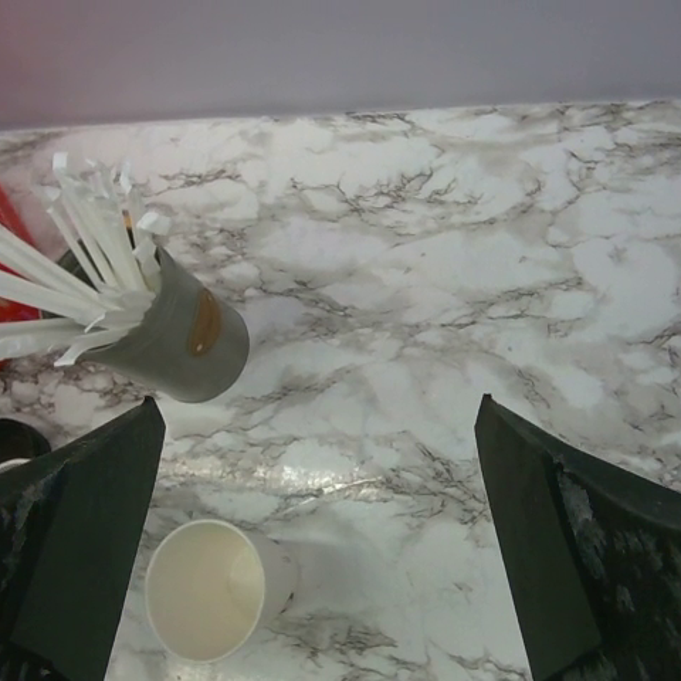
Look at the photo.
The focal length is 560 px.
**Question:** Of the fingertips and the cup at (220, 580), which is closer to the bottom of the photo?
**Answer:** the cup at (220, 580)

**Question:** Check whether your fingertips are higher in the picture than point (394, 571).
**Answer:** yes

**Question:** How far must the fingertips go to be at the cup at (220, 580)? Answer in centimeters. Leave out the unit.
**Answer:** 38.5

